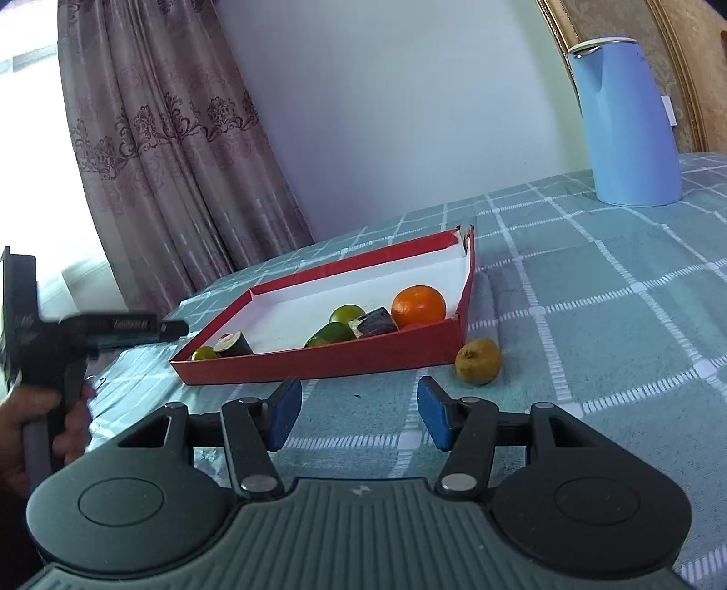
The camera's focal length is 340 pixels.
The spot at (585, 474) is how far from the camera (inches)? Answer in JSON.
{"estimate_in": 2.0}

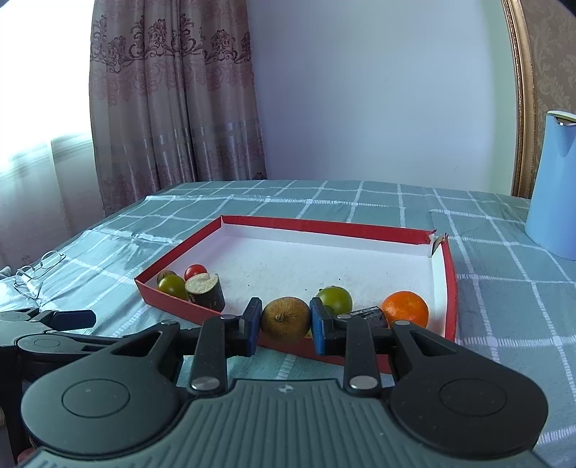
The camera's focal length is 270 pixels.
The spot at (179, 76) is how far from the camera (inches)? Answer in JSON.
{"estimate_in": 35.9}

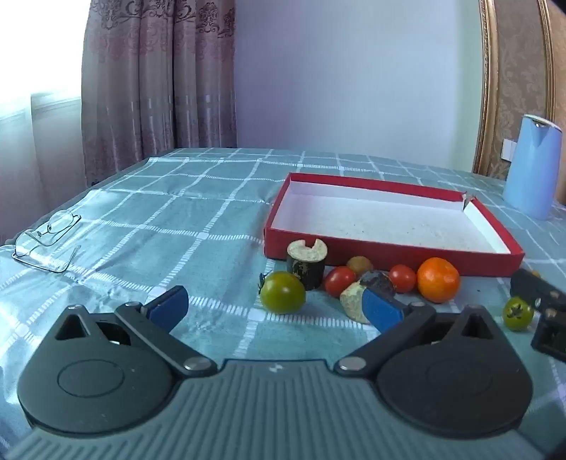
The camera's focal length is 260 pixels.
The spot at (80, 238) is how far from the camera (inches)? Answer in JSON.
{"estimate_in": 11.1}

